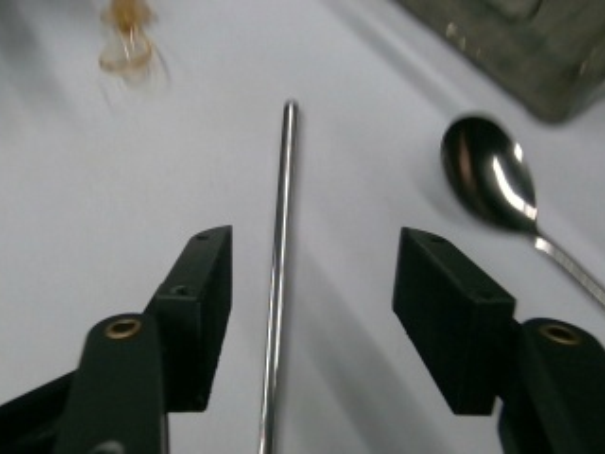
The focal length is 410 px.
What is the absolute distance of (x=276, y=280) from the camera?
0.527 ft

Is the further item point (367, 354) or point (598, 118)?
point (598, 118)

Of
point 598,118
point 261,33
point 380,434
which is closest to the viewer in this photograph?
point 380,434

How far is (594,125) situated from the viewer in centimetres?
18.4

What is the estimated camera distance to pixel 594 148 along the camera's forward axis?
17.9 centimetres

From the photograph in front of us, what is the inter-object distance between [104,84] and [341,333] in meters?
0.175

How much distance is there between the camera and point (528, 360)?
0.064 meters

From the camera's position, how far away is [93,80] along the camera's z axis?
211 mm

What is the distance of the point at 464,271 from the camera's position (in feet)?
0.264

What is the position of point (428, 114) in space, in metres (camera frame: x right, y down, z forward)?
(0.057, -0.051, 0.190)

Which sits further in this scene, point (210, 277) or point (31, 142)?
point (31, 142)

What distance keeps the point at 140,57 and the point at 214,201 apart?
0.102m

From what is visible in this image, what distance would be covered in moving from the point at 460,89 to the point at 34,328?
8.33 inches

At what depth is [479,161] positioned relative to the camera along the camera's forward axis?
16.3 cm

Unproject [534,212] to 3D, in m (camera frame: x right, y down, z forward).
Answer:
(0.089, -0.005, 0.164)

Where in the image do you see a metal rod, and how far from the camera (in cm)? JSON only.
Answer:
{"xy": [280, 256], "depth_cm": 16.5}

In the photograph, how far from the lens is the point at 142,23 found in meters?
0.223

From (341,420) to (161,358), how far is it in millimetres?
96
